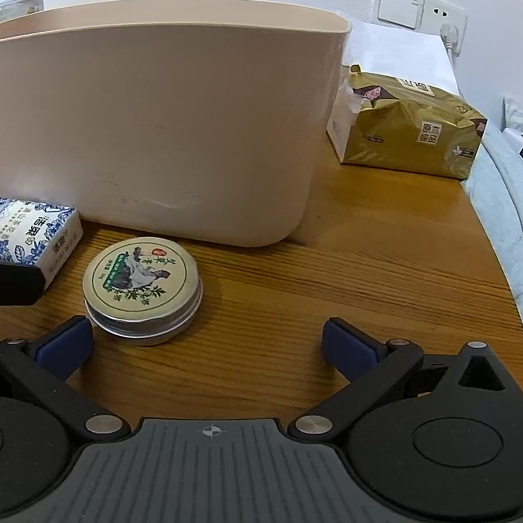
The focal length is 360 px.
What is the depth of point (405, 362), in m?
0.077
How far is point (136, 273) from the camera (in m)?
0.154
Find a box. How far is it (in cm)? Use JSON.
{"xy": [22, 237], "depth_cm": 16.7}
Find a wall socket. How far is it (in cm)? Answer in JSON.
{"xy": [449, 17], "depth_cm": 41.0}
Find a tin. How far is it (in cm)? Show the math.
Position in the image: (143, 290)
Edges: (85, 303), (200, 279)
Size in pixels = sqrt((200 - 85)**2 + (303 - 279)**2) = 117 px
Actual size ~ 5.1 cm
Depth = focal length * actual size / size in pixels = 360 * 5.1 / 117 = 15.7 cm
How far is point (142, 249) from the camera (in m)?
0.165
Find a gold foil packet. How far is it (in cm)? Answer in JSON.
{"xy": [410, 132], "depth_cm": 24.2}
